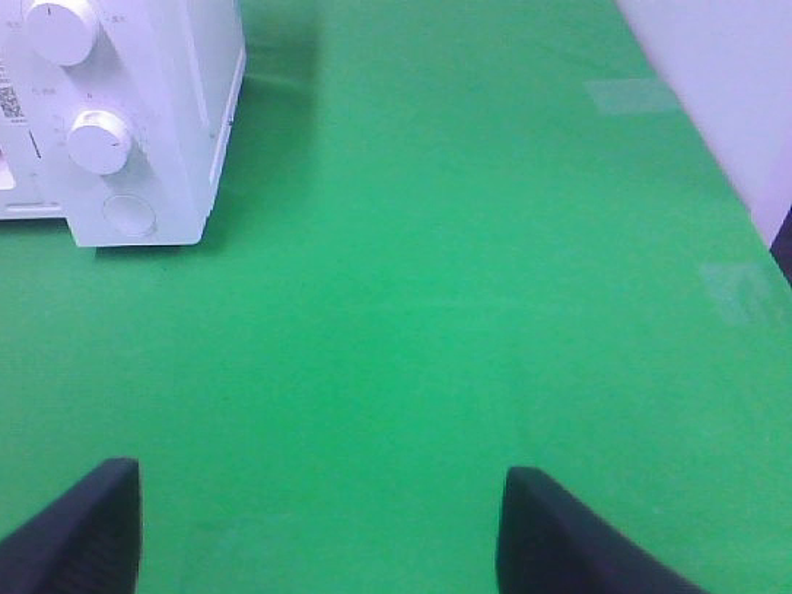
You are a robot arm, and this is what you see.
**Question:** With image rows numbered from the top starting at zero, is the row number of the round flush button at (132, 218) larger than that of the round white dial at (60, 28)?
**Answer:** yes

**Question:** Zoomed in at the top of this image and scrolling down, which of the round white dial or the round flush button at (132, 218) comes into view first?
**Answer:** the round white dial

